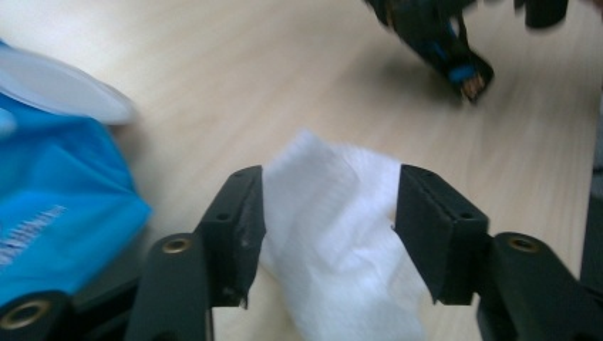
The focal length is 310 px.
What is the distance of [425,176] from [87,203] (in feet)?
0.430

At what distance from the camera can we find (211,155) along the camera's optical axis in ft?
0.630

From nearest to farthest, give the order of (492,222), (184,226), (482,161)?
(184,226) < (492,222) < (482,161)

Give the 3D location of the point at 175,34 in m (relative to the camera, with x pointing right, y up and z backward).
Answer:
(-0.102, 0.110, -0.247)

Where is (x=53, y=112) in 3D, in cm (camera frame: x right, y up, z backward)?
(-11.2, 2.6, -13.8)

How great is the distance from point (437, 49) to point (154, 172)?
0.202 meters

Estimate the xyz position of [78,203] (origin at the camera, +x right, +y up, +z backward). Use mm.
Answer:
(-92, -14, -126)

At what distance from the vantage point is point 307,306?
0.496 feet

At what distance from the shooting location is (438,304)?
0.162 m

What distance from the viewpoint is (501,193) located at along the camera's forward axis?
20.6 centimetres

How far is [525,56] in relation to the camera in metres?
0.297

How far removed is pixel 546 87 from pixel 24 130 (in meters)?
0.368

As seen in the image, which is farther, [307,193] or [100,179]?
[307,193]

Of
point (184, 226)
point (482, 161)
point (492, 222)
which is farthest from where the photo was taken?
point (482, 161)

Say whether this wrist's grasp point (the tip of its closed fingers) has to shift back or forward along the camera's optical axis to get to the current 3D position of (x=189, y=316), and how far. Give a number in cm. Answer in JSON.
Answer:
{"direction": "back", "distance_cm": 6.6}

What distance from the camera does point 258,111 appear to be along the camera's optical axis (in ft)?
0.706

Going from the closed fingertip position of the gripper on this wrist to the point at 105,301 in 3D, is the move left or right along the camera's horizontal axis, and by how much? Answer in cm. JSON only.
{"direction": "left", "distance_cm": 4.7}

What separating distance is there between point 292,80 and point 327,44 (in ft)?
0.188

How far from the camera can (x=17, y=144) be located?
122mm

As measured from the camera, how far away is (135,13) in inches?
10.04

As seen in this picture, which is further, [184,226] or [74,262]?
[184,226]

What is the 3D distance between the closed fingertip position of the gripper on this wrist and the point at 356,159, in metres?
0.093

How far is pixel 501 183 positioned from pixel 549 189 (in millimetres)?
36

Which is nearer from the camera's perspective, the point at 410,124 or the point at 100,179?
the point at 100,179

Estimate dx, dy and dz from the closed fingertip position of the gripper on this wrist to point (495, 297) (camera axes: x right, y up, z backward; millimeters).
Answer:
(30, -19, 50)

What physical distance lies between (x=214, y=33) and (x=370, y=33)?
0.139m

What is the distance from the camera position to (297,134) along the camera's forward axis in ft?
0.685
